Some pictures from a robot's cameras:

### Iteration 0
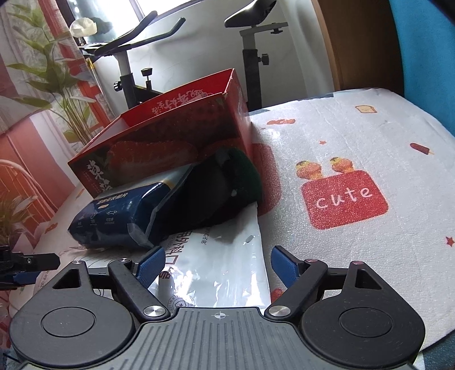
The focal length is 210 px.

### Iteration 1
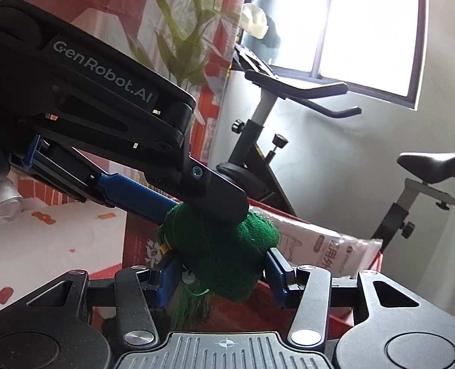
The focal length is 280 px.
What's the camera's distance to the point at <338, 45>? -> 122.3 centimeters
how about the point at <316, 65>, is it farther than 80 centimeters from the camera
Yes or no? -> yes
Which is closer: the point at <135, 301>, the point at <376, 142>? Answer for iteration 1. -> the point at <135, 301>
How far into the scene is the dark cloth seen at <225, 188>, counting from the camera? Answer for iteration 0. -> 20.8 centimeters
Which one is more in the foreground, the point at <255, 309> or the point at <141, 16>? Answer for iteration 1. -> the point at <255, 309>
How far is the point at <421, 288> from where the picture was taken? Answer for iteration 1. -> 89.5 centimeters
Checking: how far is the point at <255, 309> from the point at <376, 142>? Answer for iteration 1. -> 102.6 centimeters
